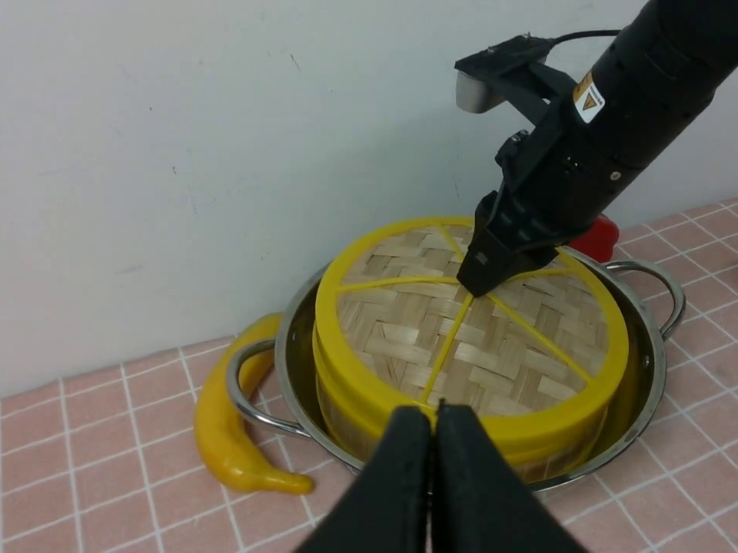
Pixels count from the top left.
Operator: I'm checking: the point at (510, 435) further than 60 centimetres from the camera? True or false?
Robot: False
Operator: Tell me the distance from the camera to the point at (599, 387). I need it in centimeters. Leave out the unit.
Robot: 41.8
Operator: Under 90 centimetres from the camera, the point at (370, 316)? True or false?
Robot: True
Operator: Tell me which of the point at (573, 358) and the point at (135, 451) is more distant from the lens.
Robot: point at (135, 451)
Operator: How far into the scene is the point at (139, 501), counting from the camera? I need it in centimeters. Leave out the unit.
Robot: 48.0
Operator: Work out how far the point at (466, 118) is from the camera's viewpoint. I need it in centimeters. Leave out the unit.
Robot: 56.0
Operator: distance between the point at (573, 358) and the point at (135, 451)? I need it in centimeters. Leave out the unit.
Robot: 31.6
